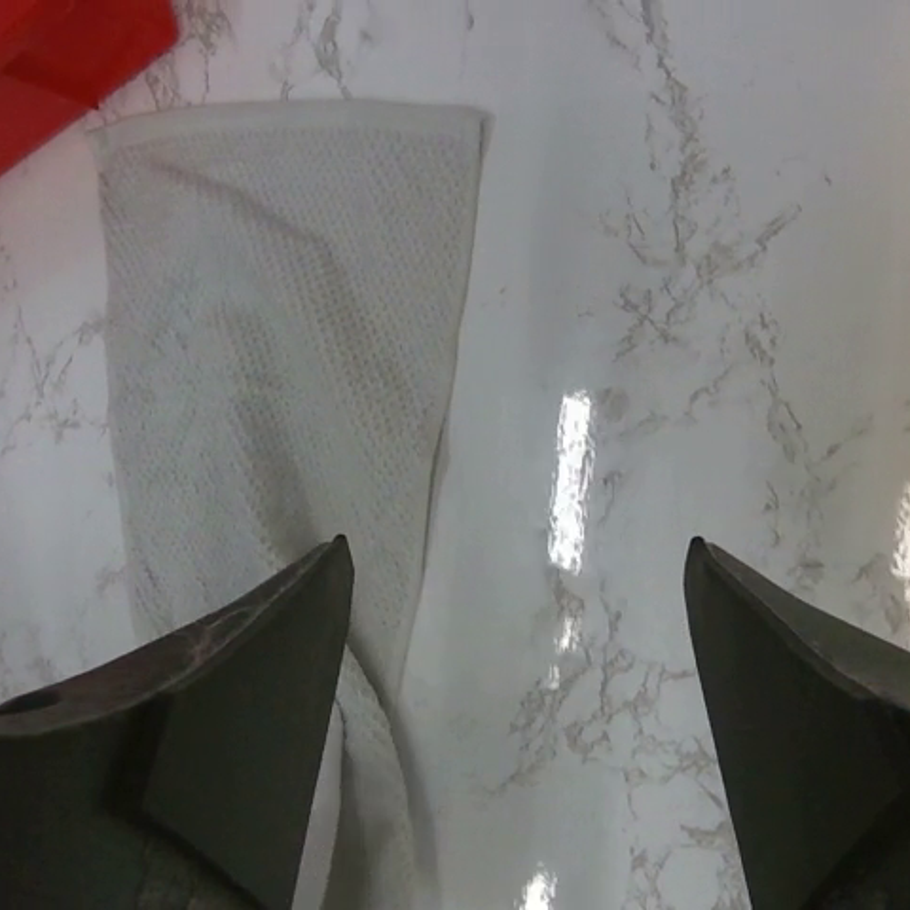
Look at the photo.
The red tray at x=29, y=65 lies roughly 36 cm from the fingertips.
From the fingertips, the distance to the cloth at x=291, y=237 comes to 27 cm.
